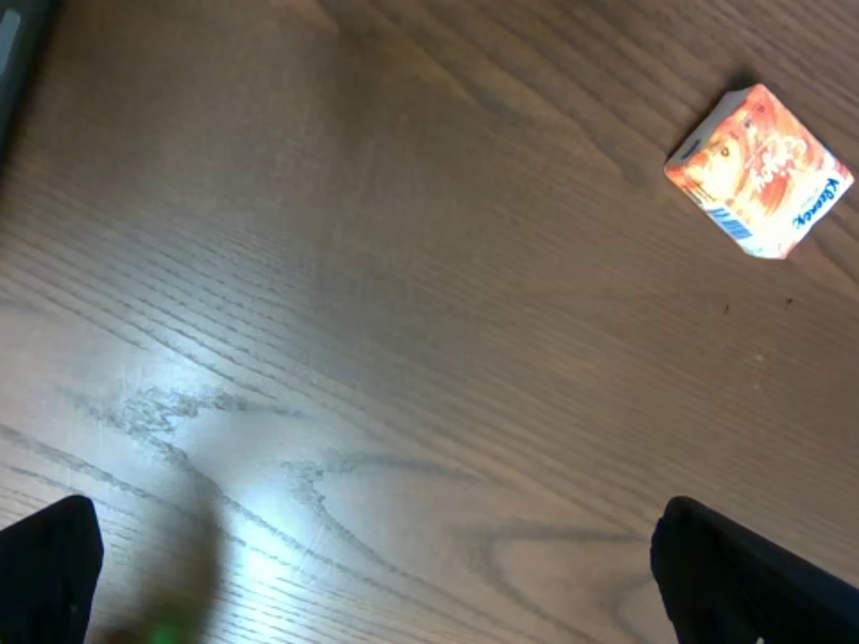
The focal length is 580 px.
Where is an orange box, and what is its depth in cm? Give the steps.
Location: (754, 169)
Endpoints: (705, 121), (812, 224)
Apparent size = sqrt((812 - 705)^2 + (224 - 121)^2) = 149 px
Physical size: about 7.4 cm
Depth = focal length * physical size / apparent size = 580 * 7.4 / 149 = 28.8 cm
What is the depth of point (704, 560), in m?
0.081
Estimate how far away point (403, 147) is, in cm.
28.5
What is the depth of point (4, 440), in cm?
29.4
